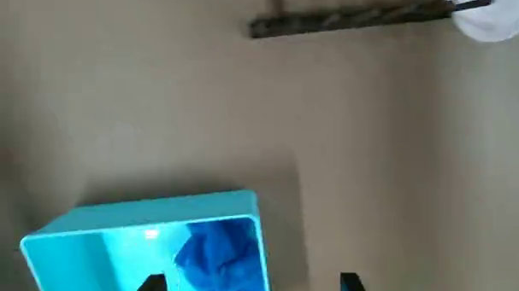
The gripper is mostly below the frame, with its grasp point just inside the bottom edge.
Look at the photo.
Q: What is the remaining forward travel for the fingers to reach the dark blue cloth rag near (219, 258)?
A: 325 mm
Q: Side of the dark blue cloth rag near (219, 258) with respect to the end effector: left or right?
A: left
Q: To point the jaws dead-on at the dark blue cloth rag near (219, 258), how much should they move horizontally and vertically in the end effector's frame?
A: left by 75 mm / down by 128 mm
